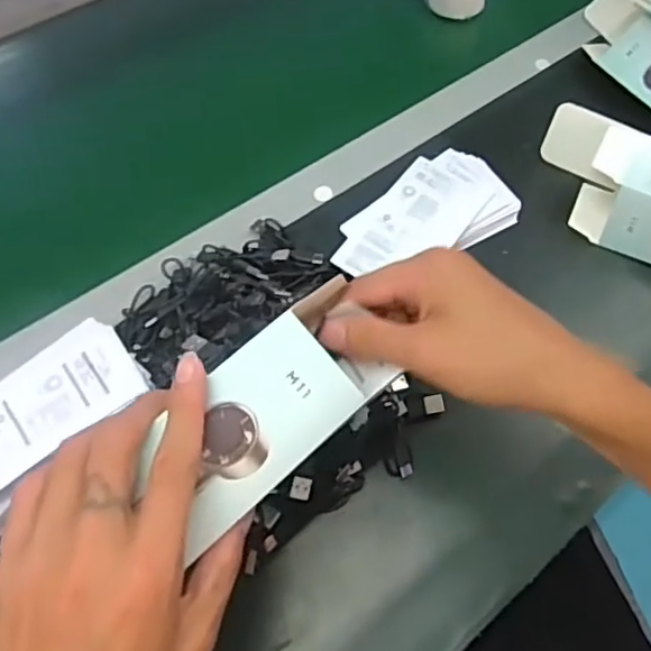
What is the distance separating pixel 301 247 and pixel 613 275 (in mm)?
248

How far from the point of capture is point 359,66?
0.80 metres

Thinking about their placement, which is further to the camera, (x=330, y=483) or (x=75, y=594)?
(x=330, y=483)

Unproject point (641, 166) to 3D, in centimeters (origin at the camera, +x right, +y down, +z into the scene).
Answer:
(24.6, -12.3, 48.4)

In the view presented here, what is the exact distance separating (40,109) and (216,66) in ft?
0.63

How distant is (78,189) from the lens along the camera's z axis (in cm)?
71.8

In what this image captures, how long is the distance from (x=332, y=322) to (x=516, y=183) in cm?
28.1

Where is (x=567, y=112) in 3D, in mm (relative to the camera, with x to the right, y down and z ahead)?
(200, -176, 520)

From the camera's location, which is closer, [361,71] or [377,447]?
[377,447]

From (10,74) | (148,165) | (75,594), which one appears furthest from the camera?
(148,165)

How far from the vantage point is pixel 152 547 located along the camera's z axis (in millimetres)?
283

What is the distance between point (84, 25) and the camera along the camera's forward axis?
694 mm

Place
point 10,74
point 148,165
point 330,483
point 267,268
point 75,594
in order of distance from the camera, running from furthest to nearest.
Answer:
point 148,165
point 10,74
point 267,268
point 330,483
point 75,594

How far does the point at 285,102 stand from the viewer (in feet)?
2.64

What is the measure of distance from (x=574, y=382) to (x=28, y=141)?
0.58 m

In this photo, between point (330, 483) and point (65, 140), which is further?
point (65, 140)

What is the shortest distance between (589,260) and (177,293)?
1.032 feet

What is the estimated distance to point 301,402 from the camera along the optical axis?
31.7 centimetres

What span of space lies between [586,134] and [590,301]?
0.456 feet

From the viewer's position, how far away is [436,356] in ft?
1.01

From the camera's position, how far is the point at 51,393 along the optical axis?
442 millimetres

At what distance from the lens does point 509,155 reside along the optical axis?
0.55m

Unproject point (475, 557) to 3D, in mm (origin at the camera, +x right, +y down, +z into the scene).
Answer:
(101, 149, 460)
